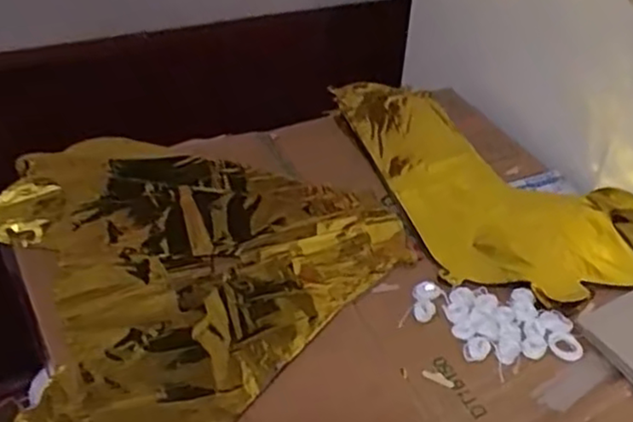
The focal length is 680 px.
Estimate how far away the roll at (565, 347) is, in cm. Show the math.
Opposite edges: (548, 347), (583, 347)
Physical size ≈ 3.0 cm
Size in the image = 583 - 548 = 35 px
Depth = focal length * physical size / size in the image = 680 * 3.0 / 35 = 58.3 cm
